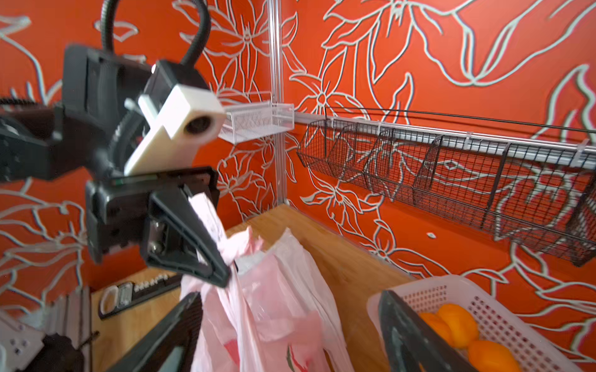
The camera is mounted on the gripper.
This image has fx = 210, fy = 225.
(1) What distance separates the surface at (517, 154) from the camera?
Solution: In this image, the depth of the surface at (517, 154) is roughly 40.8 cm.
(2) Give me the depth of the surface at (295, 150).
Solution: From the viewpoint of this photo, the surface at (295, 150) is 91.5 cm away.
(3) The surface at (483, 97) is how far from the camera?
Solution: The z-distance from the camera to the surface at (483, 97) is 43.7 cm.
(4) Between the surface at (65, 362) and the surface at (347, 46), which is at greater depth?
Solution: Between the surface at (65, 362) and the surface at (347, 46), the one lying at greater depth is the surface at (347, 46).
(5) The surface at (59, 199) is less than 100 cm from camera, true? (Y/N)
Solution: Y
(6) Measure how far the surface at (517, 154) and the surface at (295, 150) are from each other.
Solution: The surface at (517, 154) and the surface at (295, 150) sit about 66.5 cm from each other.
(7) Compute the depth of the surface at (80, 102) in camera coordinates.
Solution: From the viewpoint of this photo, the surface at (80, 102) is 20.5 cm away.
